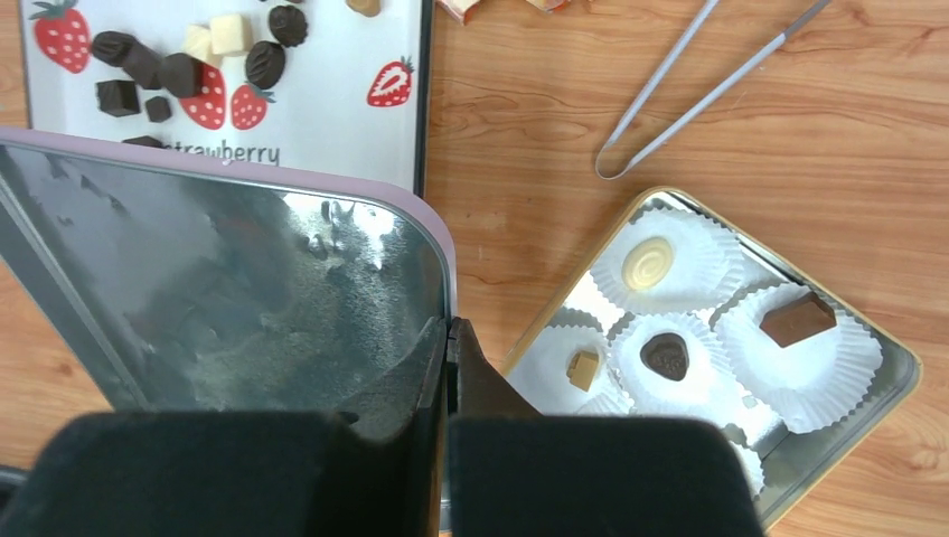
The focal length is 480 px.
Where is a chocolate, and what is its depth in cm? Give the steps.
Pixel: (792, 323)
Edge pixels: (789, 303), (806, 338)
Span in pixels = sqrt((806 - 789)^2 + (338 - 303)^2) = 39 px
True span ≈ 2.4 cm
Depth = focal length * true span / span in pixels = 480 * 2.4 / 39 = 29.5 cm
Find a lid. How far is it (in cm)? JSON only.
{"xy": [238, 284], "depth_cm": 16.8}
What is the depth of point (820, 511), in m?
0.331
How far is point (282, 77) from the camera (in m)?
0.369
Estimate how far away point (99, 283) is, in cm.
19.0
